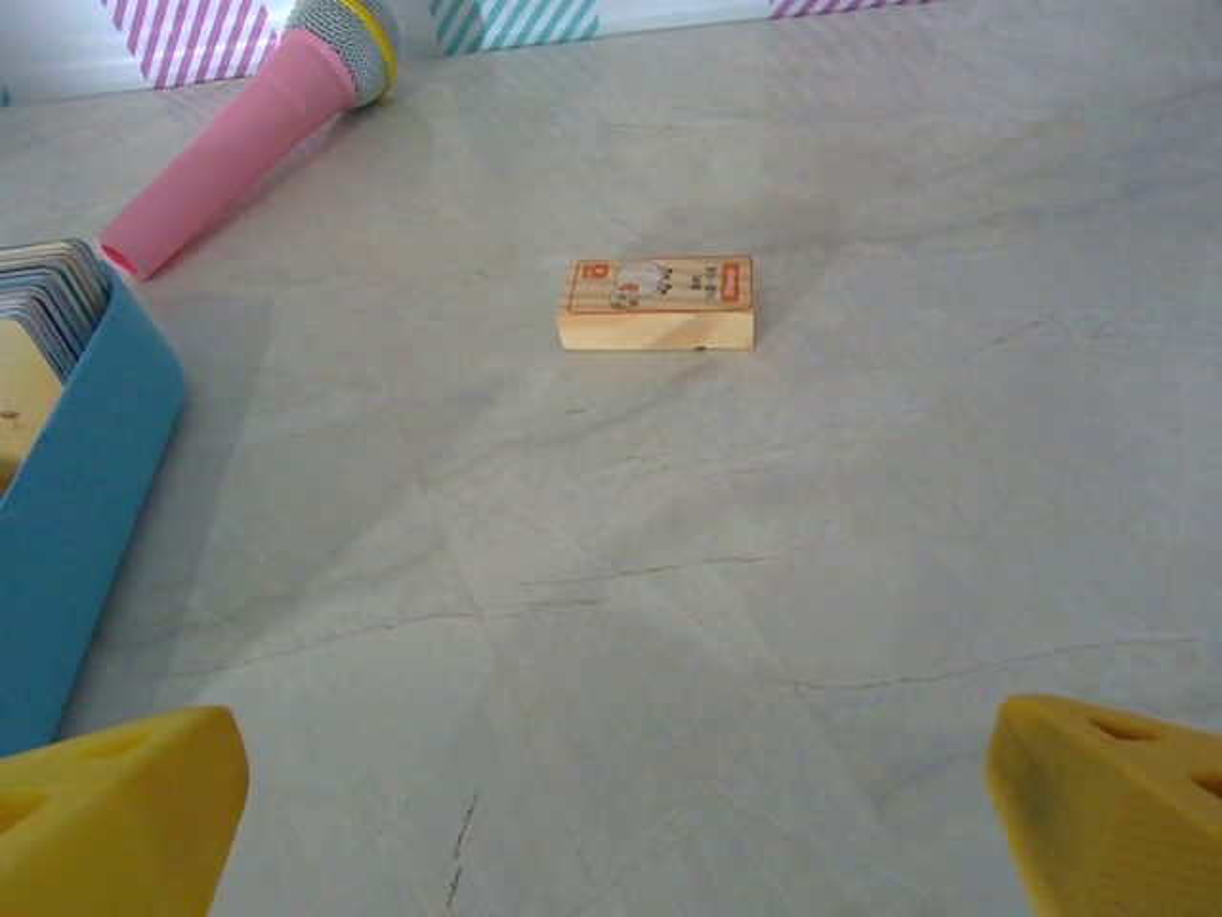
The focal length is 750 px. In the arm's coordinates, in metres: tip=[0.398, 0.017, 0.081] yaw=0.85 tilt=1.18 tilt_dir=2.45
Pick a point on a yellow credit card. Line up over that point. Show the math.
Yellow credit card: at (31, 386)
Spot straight below the gripper: (642, 877)
Gap right in the picture ≈ -0.163 m
Gap up in the picture ≈ 0.115 m
Picture right, in the arm's axes = (cos(yaw), sin(yaw)) = (cos(0.85), sin(0.85)) = (0.660, 0.751)
Picture up, in the arm's axes = (-sin(yaw), cos(yaw)) = (-0.751, 0.660)
Move = gap right · picture right + gap up · picture up = -0.163 · (0.660, 0.751) + 0.115 · (-0.751, 0.660) = (-0.194, -0.047) m
New position = tip + move = (0.398, 0.017) + (-0.194, -0.047) = (0.204, -0.030) m
Length of the move = √((-0.194)² + (-0.047)²) = 0.200 m
Lined up before moving (within 0.02 m)? 0.200 ≥ 0.02, so no
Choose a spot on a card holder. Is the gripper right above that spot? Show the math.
Card holder: at (69, 507)
Spot straight below the gripper: (642, 877)
Gap right in the picture ≈ -0.140 m
Gap up in the picture ≈ 0.079 m
Picture right, in the arm's axes = (cos(yaw), sin(yaw)) = (cos(0.85), sin(0.85)) = (0.660, 0.751)
Picture up, in the arm's axes = (-sin(yaw), cos(yaw)) = (-0.751, 0.660)
Move = gap right · picture right + gap up · picture up = -0.140 · (0.660, 0.751) + 0.079 · (-0.751, 0.660) = (-0.152, -0.053) m
New position = tip + move = (0.398, 0.017) + (-0.152, -0.053) = (0.246, -0.036) m
Length of the move = √((-0.152)² + (-0.053)²) = 0.161 m
Lined up (within 0.02 m)? 0.161 ≥ 0.02, so no
